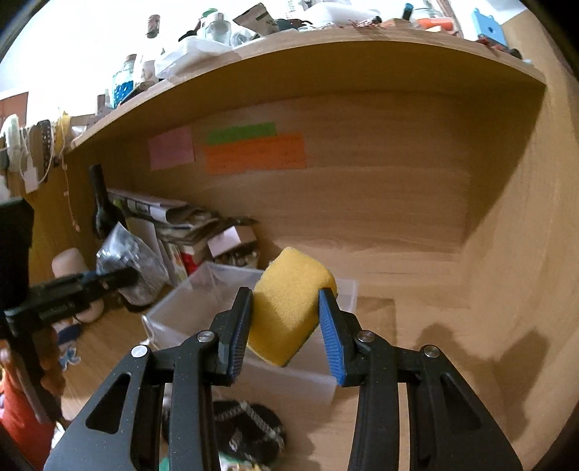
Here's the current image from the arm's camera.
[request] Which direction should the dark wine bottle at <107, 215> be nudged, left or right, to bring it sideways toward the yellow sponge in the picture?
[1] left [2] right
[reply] [2] right
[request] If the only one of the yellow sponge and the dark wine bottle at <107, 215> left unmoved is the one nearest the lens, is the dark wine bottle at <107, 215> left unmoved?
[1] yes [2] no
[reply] [2] no
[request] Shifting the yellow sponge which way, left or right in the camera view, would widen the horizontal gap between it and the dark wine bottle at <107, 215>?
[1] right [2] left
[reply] [1] right
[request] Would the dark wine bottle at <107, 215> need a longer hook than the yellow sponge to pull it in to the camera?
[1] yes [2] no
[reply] [1] yes
